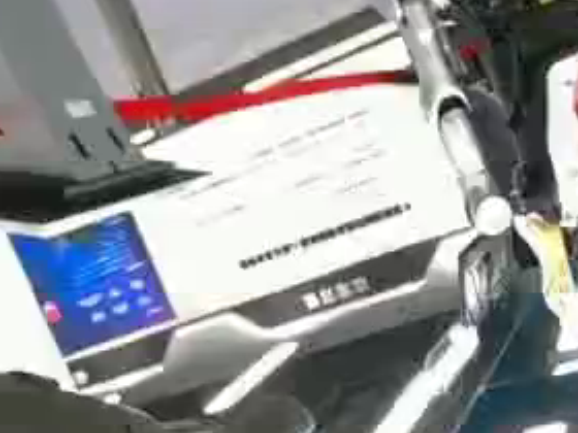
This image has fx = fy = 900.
Depth estimate for the spot at [347, 108], please.
Options: 10.02 metres | 6.58 metres
6.58 metres
Let me know the depth of the spot at [306, 217].
Options: 6.91 metres | 3.89 metres | 12.28 metres
6.91 metres
How far away does the spot at [436, 73] sit from the point where this was shot?
Options: 1.06 metres | 2.01 metres | 7.31 metres | 3.84 metres
2.01 metres
Estimate the camera's range to the spot at [527, 97].
Options: 2.04 metres | 4.48 metres
2.04 metres
The spot at [358, 287] and the spot at [15, 114]: which is further from the camera?
Options: the spot at [15, 114] | the spot at [358, 287]
the spot at [358, 287]
